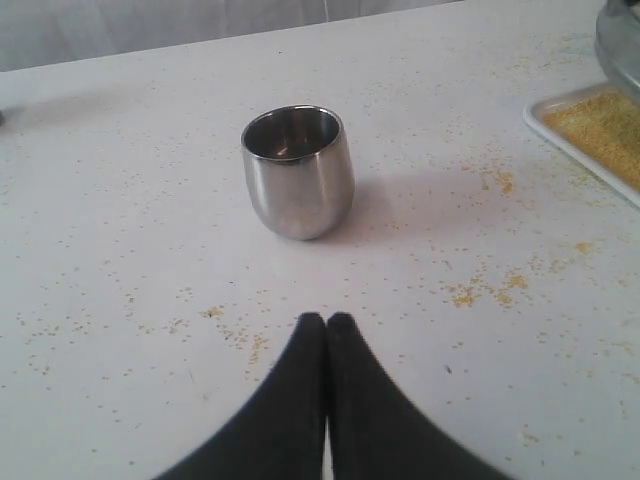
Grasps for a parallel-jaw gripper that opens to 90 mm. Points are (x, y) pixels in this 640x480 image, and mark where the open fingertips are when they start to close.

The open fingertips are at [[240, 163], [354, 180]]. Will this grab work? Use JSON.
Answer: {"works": true}

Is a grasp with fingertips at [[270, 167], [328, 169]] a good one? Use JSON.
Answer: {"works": false, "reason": "too_narrow"}

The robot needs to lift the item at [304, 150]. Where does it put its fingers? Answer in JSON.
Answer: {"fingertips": [[233, 179], [361, 156]]}

